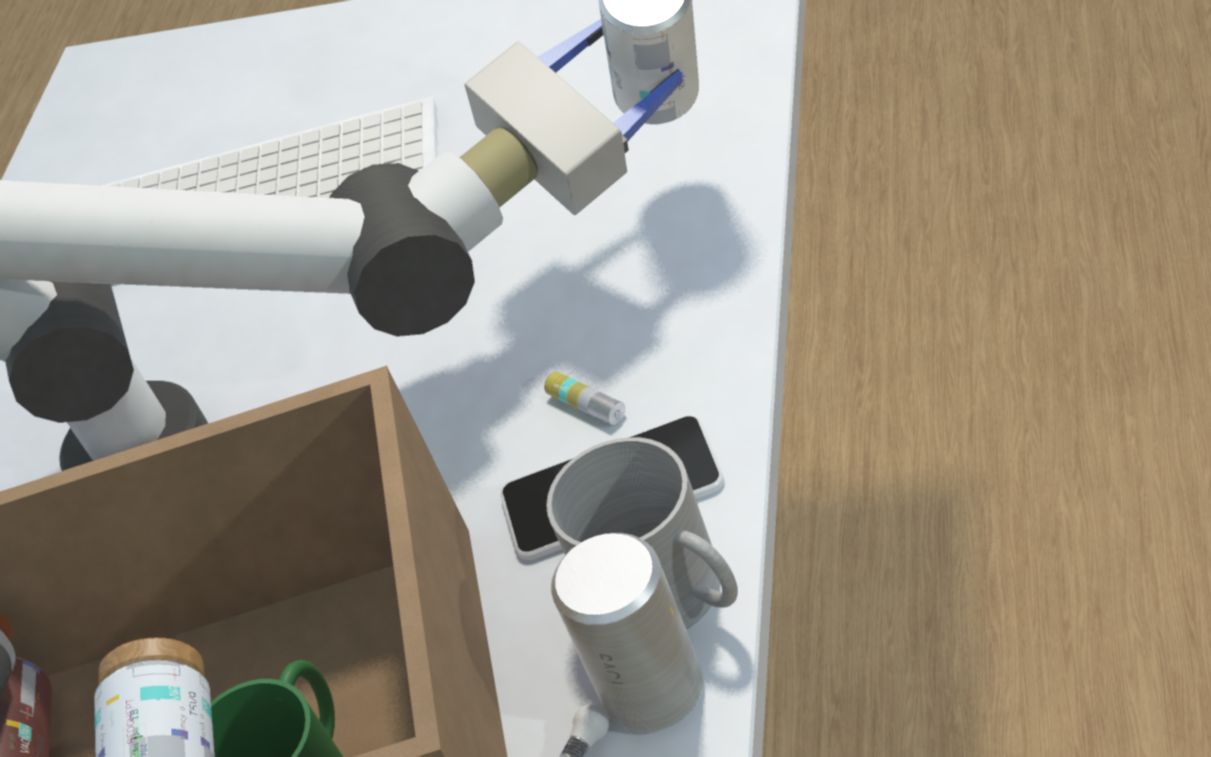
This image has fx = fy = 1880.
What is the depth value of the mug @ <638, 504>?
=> 4.1 feet
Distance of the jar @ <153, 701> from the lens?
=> 3.5 feet
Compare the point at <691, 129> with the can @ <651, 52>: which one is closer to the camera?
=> the can @ <651, 52>
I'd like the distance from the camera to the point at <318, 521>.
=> 4.1 feet
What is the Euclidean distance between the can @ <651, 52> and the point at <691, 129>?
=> 0.8 feet
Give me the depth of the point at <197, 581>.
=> 4.2 feet
